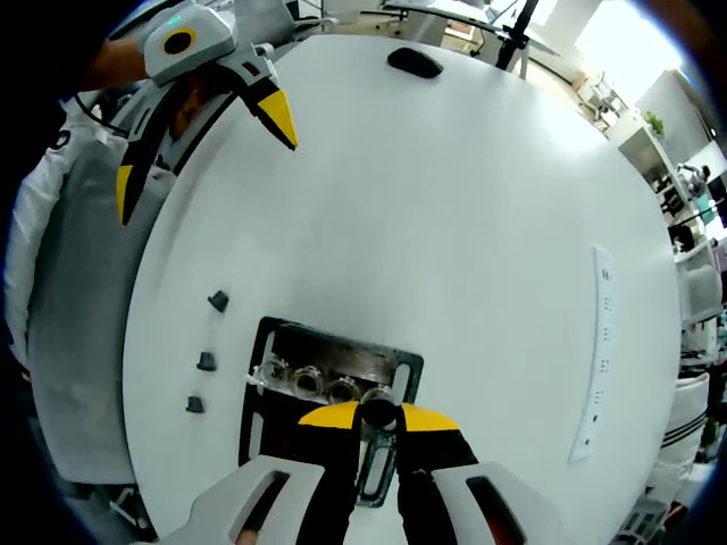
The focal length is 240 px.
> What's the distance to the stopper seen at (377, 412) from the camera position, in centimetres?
10.3 cm
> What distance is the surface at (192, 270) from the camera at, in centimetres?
19.1 cm
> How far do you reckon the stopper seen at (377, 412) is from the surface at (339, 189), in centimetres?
19.6 cm
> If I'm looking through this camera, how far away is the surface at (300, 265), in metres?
0.200 m
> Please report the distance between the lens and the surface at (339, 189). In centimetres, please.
21.6 cm
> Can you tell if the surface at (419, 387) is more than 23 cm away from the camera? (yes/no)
no
